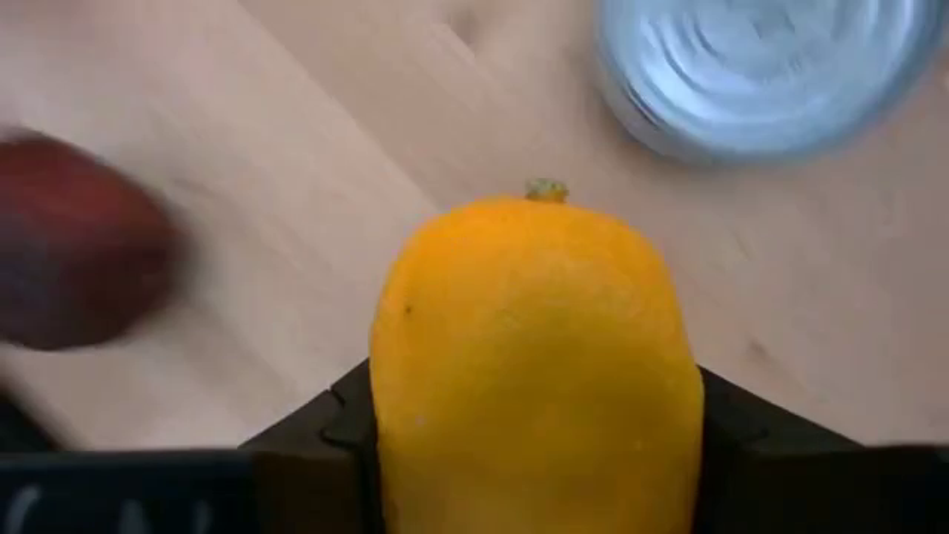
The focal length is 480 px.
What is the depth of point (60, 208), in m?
0.149
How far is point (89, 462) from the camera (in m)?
0.034
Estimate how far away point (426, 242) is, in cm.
7.8
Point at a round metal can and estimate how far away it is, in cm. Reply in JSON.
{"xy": [764, 67], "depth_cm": 12.6}
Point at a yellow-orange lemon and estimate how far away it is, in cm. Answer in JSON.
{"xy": [534, 364], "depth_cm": 6.5}
